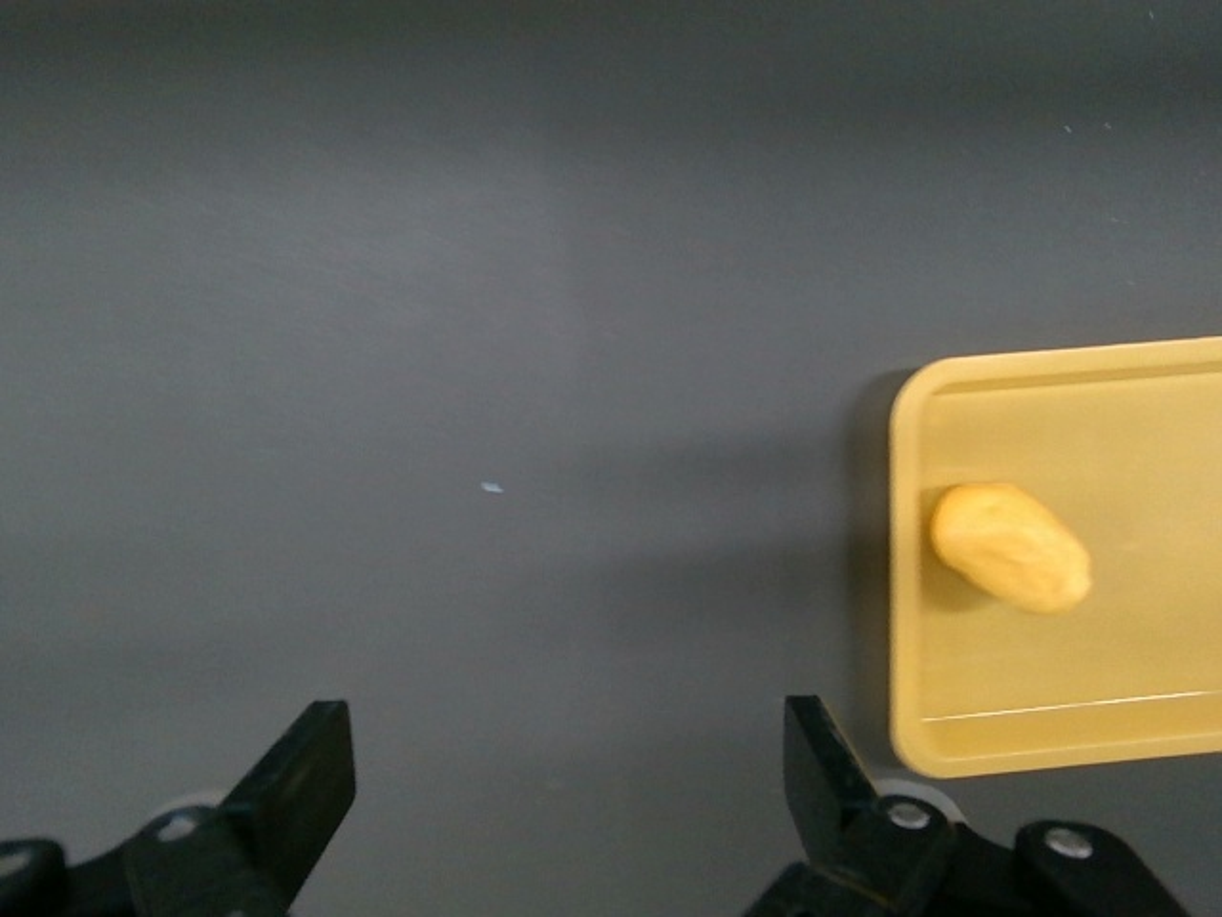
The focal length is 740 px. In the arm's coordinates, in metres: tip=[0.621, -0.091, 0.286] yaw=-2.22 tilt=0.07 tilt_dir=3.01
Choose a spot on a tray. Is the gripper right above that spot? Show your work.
Tray: pixel (1110, 430)
Going straight down, the gripper lands at: (583, 497)
Error right in the picture ≈ 0.327 m
Error up in the picture ≈ 0.036 m
Picture right, in the arm's axes = (cos(yaw), sin(yaw)) = (cos(-2.22), sin(-2.22)) = (-0.605, -0.797)
Picture up, in the arm's axes = (-sin(yaw), cos(yaw)) = (0.797, -0.605)
Move = error right * picture right + error up * picture up = 0.327 * (-0.605, -0.797) + 0.036 * (0.797, -0.605) = (-0.169, -0.282) m
Target = tip + move = (0.621, -0.091) + (-0.169, -0.282) = (0.452, -0.373) m
Distance to move = sqrt((-0.169)^2 + (-0.282)^2) = 0.329 m
Lined up (within 0.02 m)? 0.329 >= 0.02, so no
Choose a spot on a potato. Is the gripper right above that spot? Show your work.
Potato: pixel (995, 533)
Going straight down, the gripper lands at: (583, 497)
Error right in the picture ≈ 0.230 m
Error up in the picture ≈ -0.016 m
Picture right, in the arm's axes = (cos(yaw), sin(yaw)) = (cos(-2.22), sin(-2.22)) = (-0.605, -0.797)
Picture up, in the arm's axes = (-sin(yaw), cos(yaw)) = (0.797, -0.605)
Move = error right * picture right + error up * picture up = 0.230 * (-0.605, -0.797) + (-0.016) * (0.797, -0.605) = (-0.152, -0.174) m
Target = tip + move = (0.621, -0.091) + (-0.152, -0.174) = (0.469, -0.265) m
Distance to move = sqrt((-0.152)^2 + (-0.174)^2) = 0.231 m
Lined up (within 0.02 m)? 0.231 >= 0.02, so no
